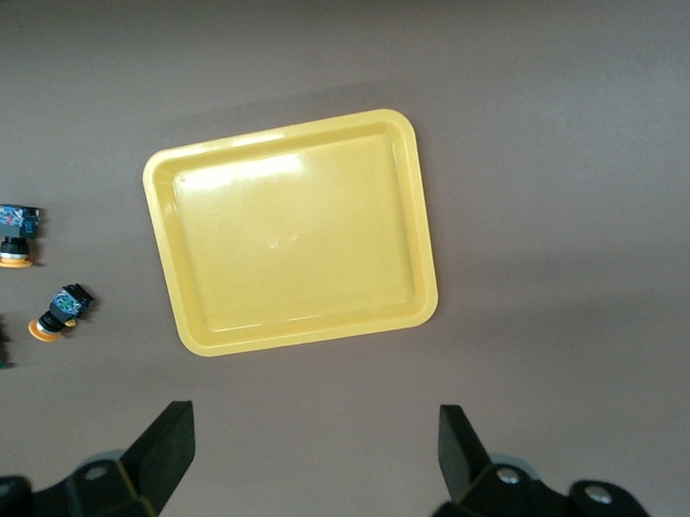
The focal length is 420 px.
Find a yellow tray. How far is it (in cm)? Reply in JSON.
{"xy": [292, 232], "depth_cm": 53.7}
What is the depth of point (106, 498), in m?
0.096
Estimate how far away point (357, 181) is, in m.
0.524
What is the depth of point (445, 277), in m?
0.535
